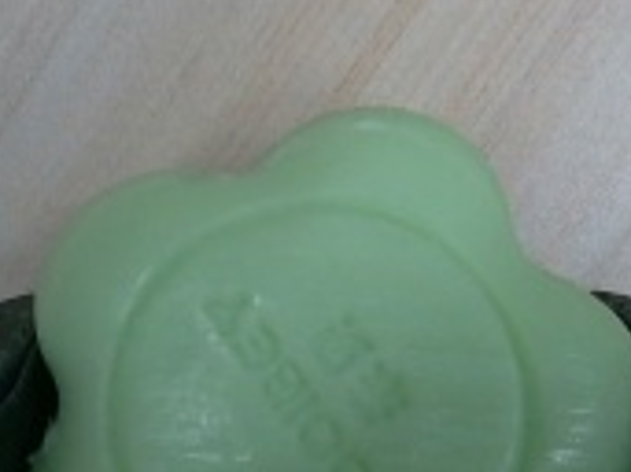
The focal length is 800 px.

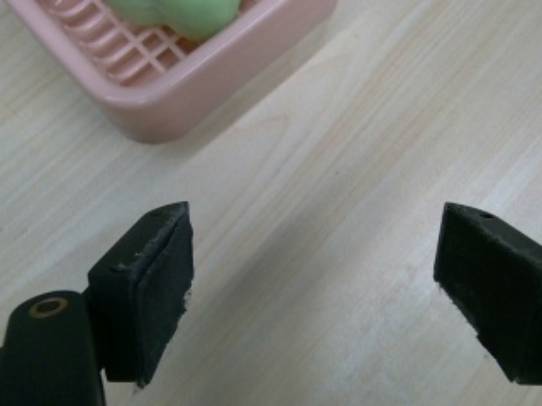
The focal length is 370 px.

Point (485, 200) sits 158 mm from the camera.
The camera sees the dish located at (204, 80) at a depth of 134 mm.
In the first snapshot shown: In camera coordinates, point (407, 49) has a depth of 117 mm.
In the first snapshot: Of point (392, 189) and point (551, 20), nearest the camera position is point (392, 189).
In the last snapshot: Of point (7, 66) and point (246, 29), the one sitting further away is point (7, 66).
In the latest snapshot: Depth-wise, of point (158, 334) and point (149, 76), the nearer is point (158, 334).
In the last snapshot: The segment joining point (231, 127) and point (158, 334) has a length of 102 mm.
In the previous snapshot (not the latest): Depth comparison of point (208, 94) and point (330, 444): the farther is point (208, 94).
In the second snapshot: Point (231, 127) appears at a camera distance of 158 mm.
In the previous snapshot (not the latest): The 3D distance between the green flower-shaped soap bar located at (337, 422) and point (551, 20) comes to 74 mm.
